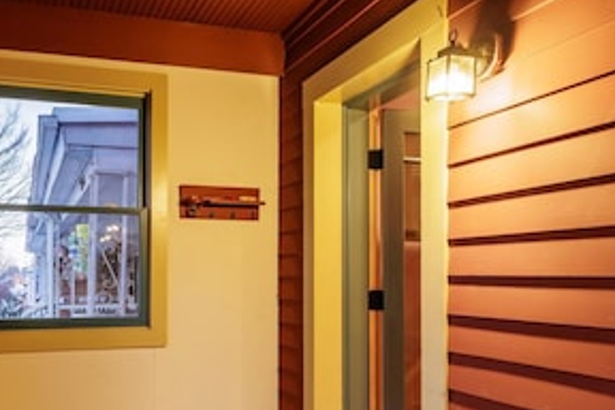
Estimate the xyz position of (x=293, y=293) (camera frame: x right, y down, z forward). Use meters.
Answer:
(-0.10, 0.51, 3.08)

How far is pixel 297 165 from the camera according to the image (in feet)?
10.3

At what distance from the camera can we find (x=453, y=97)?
1994 millimetres

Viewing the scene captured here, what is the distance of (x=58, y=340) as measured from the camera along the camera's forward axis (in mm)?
2559

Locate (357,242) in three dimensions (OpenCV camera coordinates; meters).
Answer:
(0.23, 0.21, 2.97)

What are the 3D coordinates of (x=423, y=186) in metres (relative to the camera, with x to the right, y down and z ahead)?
(0.40, -0.05, 2.19)

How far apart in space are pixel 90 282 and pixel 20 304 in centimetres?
39

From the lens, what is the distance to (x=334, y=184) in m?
2.96

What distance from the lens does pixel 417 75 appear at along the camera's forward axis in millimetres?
2671

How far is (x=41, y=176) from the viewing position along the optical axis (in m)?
2.71

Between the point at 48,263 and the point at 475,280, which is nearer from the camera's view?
the point at 475,280

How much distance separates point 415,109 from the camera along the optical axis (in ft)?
10.6

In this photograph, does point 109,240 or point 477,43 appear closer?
point 477,43

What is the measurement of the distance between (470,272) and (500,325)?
0.21 metres

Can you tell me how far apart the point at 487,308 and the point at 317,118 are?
1.45 m

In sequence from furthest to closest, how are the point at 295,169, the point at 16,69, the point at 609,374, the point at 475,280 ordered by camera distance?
the point at 295,169, the point at 16,69, the point at 475,280, the point at 609,374

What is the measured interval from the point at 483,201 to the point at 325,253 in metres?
1.07

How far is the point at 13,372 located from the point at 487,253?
222cm

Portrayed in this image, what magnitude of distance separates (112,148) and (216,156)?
0.60m

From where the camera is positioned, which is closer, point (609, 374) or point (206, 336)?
point (609, 374)

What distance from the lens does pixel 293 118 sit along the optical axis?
3.22m

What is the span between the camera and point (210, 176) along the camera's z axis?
308cm

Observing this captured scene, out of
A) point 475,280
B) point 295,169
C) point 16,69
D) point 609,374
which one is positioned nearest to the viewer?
point 609,374
